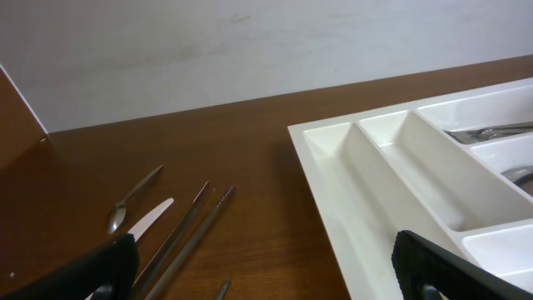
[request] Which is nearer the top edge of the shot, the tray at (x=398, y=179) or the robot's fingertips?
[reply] the tray at (x=398, y=179)
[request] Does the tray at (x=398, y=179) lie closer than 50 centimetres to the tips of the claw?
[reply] yes
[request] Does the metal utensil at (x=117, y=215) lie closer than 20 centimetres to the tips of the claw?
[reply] no
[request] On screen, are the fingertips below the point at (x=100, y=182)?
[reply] yes
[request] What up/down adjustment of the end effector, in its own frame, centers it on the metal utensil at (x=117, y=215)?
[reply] 16.2 centimetres down
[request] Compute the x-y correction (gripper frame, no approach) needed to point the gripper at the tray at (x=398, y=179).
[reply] 13.8 centimetres right / 8.0 centimetres down
